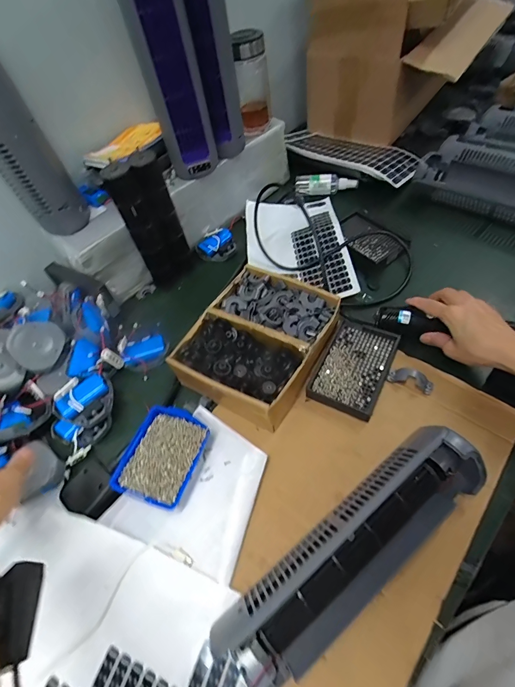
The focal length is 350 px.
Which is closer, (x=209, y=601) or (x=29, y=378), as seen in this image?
(x=209, y=601)

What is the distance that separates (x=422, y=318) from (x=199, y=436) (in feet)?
1.15

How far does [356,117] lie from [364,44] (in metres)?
0.15

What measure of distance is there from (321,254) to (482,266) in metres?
0.29

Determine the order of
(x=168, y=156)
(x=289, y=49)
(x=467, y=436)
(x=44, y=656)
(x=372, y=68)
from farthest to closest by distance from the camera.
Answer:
(x=289, y=49) → (x=372, y=68) → (x=168, y=156) → (x=467, y=436) → (x=44, y=656)

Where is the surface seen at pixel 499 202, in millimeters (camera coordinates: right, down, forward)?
(425, -247, 607)

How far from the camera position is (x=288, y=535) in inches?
15.51

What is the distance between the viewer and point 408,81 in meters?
0.81

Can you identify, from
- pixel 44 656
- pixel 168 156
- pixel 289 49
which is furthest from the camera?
pixel 289 49

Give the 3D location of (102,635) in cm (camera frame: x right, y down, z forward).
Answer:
(-15.7, 29.7, 35.0)

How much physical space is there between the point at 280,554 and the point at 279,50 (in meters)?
1.03

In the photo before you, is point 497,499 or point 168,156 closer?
point 497,499

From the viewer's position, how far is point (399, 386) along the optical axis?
469 millimetres

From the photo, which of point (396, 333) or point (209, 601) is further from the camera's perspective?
point (396, 333)

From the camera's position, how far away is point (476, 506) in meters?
0.38

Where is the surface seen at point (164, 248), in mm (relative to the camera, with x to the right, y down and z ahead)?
(-159, -162, 588)

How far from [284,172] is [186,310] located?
0.40 m

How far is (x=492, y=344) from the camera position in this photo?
406mm

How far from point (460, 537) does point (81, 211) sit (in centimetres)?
69.2

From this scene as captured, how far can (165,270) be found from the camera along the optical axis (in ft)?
2.01

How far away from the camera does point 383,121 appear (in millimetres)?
781

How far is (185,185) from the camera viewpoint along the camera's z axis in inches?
24.30

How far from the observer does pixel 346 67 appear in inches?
28.93
